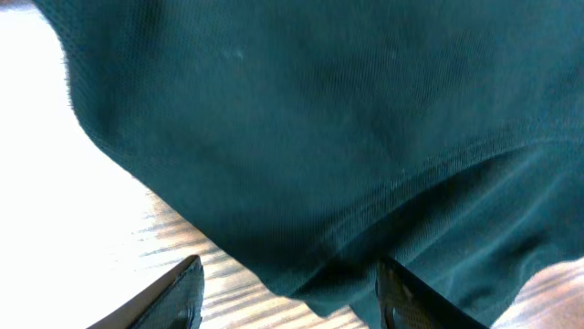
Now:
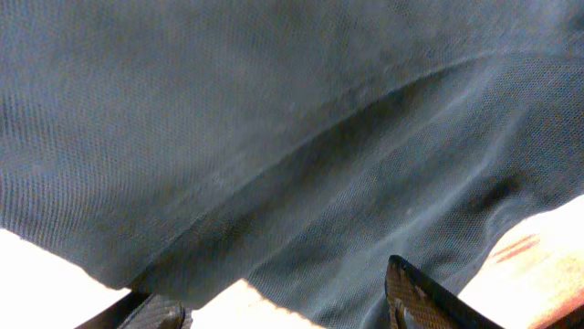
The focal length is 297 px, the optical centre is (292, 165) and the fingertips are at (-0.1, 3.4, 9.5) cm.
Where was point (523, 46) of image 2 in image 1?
[563, 136]
